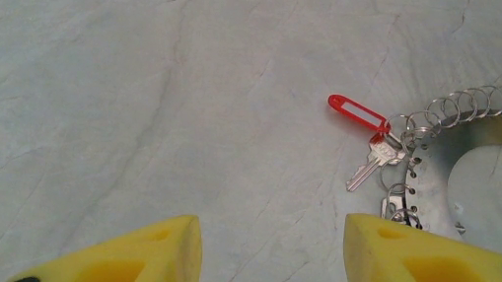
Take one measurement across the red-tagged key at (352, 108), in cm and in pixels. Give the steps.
Real size ≈ 4.6 cm
Edges: (334, 95), (386, 133)
Size in the image = sqrt((386 - 334)^2 + (133 - 95)^2) = 64 px
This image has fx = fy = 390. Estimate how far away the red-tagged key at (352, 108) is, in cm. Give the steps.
Depth = focal length * real size / size in the image = 390 * 4.6 / 64 = 28.0 cm
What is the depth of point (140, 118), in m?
0.297
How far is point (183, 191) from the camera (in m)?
0.268
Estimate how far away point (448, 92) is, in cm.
29.3
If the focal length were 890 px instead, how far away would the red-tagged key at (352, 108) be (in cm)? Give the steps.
Depth = focal length * real size / size in the image = 890 * 4.6 / 64 = 64.0 cm
